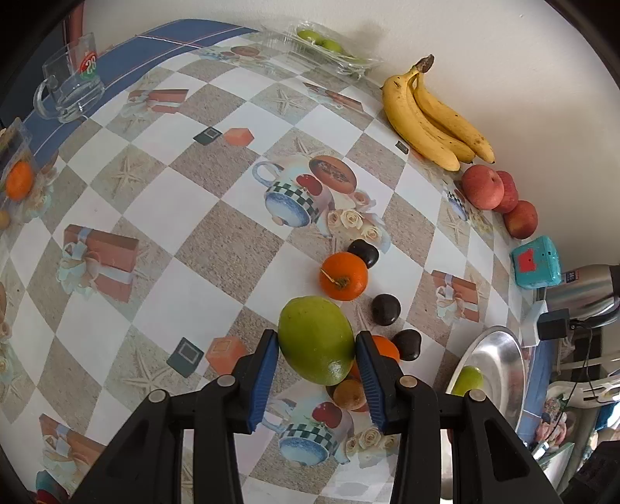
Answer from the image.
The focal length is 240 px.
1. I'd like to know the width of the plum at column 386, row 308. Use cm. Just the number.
2.6
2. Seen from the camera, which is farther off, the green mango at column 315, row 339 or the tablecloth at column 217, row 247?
tablecloth
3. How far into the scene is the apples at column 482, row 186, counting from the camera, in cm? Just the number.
27.3
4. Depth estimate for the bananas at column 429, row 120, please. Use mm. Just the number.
295
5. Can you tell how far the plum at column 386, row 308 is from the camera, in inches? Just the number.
7.4
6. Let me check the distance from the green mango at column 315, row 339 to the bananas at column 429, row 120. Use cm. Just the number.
38.4
